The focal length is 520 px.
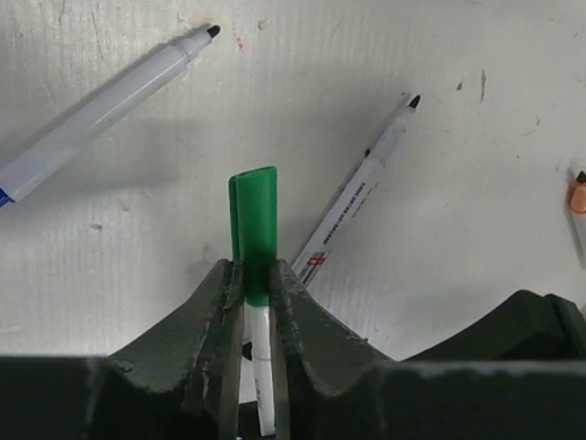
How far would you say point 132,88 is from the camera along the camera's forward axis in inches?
6.06

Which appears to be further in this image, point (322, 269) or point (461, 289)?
point (461, 289)

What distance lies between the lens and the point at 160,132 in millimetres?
170

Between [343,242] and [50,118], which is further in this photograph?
[343,242]

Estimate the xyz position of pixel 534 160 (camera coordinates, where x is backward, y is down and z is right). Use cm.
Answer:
(-29.7, -3.3, 13.5)

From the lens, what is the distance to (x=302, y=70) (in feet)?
0.63

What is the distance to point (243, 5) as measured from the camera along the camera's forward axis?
169mm

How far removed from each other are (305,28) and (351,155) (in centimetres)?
5.9

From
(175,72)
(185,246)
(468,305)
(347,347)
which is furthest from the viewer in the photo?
(468,305)

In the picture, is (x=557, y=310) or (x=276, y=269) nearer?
(x=276, y=269)

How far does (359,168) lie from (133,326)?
11.3cm

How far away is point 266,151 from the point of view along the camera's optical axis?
19.6 centimetres

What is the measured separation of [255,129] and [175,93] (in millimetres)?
34

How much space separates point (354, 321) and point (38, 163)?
0.562 ft

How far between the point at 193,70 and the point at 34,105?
51 millimetres

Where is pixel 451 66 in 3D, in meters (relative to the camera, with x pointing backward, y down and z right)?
(-0.233, -0.069, 0.070)

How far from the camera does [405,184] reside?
24.6cm

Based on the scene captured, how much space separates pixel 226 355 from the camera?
9.6 cm

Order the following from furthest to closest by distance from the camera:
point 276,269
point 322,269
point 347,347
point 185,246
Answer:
point 322,269, point 185,246, point 276,269, point 347,347

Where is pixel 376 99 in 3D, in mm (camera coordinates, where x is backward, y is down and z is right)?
(-216, -50, 34)

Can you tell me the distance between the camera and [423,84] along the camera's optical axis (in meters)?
0.23

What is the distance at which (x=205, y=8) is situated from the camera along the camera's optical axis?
0.16 m

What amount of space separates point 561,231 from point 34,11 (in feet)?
1.08
